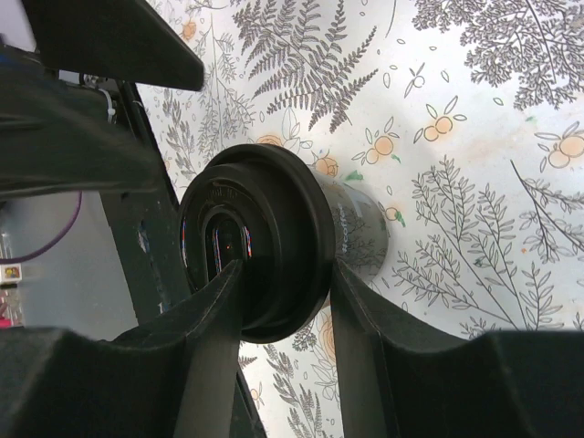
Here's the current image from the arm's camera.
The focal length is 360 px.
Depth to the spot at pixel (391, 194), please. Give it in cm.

It's roughly 22.1 cm from the lens.

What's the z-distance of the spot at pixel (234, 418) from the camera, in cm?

I'd say 30.6 cm.

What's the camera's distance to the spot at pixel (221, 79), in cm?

Estimated at 32.0 cm.

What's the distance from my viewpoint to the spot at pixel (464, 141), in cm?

Somewhere near 19.6 cm.

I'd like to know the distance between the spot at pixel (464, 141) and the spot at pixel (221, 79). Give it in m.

roughly 0.218 m

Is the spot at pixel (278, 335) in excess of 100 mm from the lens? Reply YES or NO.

YES

